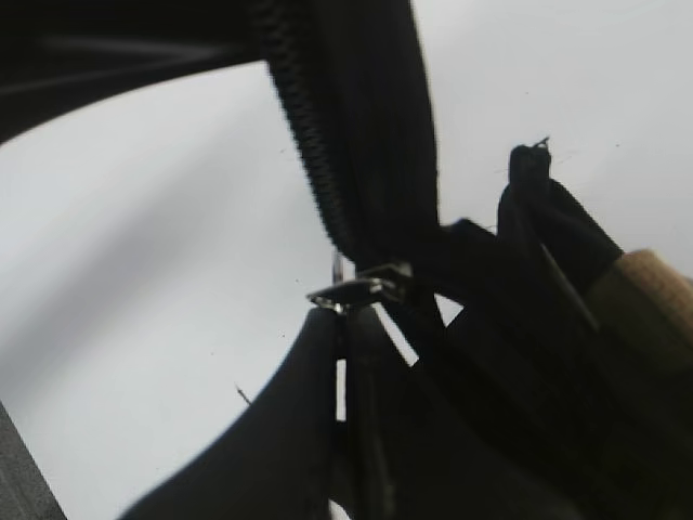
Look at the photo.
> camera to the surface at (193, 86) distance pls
40.3 cm.
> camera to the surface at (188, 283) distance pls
34.9 cm.
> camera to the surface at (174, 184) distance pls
37.9 cm.
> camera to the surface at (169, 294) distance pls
35.1 cm.
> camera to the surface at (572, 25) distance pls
33.0 cm.
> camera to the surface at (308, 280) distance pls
32.5 cm.
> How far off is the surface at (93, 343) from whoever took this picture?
35.6 cm.
